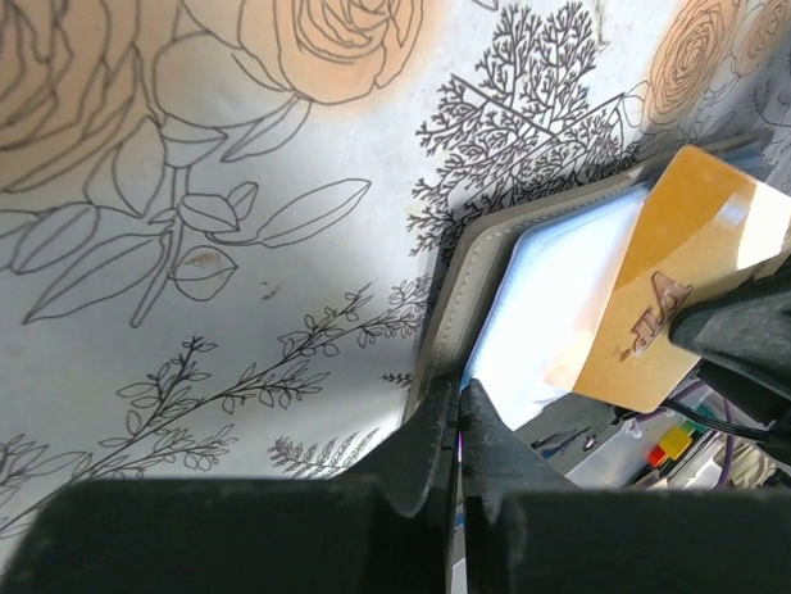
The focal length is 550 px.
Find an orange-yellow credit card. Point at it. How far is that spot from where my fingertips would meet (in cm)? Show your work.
Where the fingertips would meet: pixel (456, 383), depth ≈ 14.9 cm
Orange-yellow credit card: pixel (719, 227), depth ≈ 15.8 cm
Forward = object depth - fingertip depth = 15.8 - 14.9 = 0.9 cm
Right of the fingertips ≈ 7.6 cm
Down from the fingertips ≈ -4.4 cm
Straight-line distance = √(forward² + right² + down²) = √(0.9² + 7.6² + (-4.4)²) = 8.8 cm
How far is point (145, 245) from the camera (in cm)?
7.1
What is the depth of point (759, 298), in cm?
16.6
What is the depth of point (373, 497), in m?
0.04
